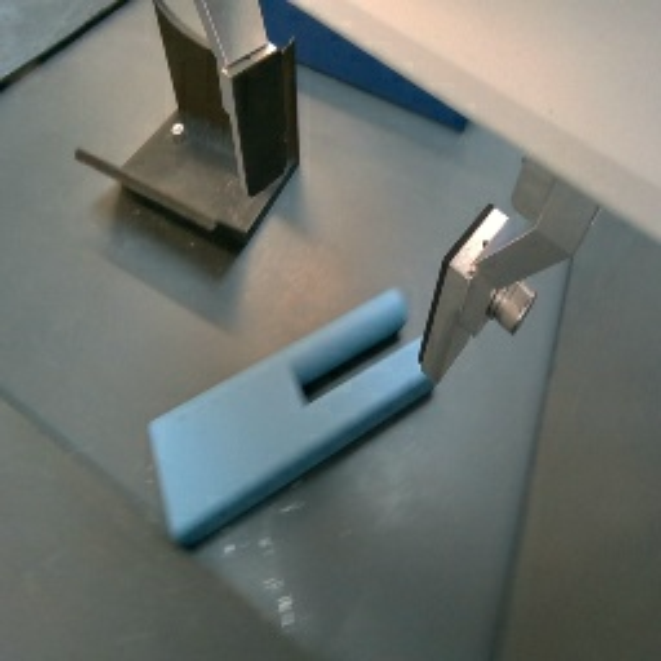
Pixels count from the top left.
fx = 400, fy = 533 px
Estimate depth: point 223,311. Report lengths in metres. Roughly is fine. 0.26 m.
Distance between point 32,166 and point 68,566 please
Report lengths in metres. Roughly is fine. 0.28 m.
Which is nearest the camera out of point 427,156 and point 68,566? Point 68,566.
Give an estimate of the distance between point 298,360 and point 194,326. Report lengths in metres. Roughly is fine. 0.08 m.
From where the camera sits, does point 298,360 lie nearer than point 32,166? Yes.
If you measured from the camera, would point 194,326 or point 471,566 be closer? Point 471,566.
